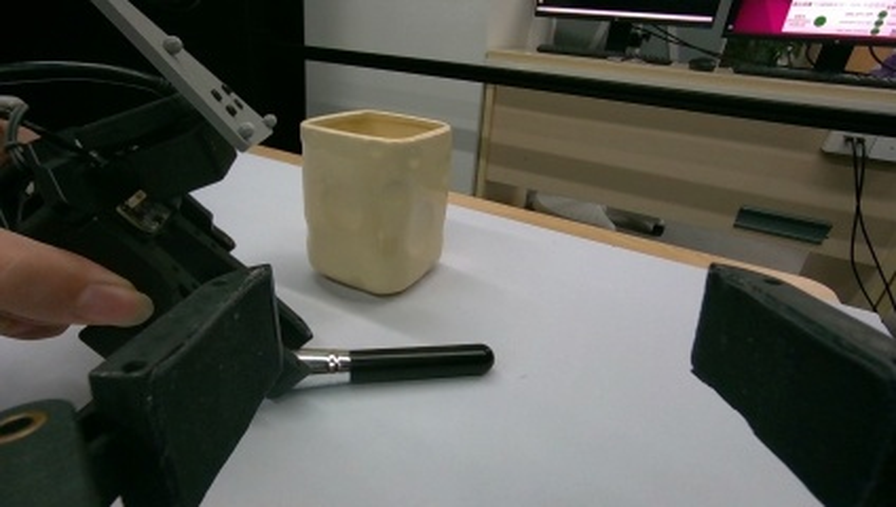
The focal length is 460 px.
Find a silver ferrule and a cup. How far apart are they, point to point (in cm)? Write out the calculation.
Silver ferrule: at (328, 362), depth ≈ 23.2 cm
Cup: at (375, 153), depth ≈ 26.8 cm
Gap in the image plane ≈ 11.5 cm
Depth gap = 26.8 − 23.2 = 3.6 cm
Total distance = √(gap in the image plane² + depth gap²) = √(11.5² + 3.6²) = 12.1 cm
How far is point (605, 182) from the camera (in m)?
1.435
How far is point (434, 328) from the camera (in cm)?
29.0
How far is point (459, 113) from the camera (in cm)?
153.7
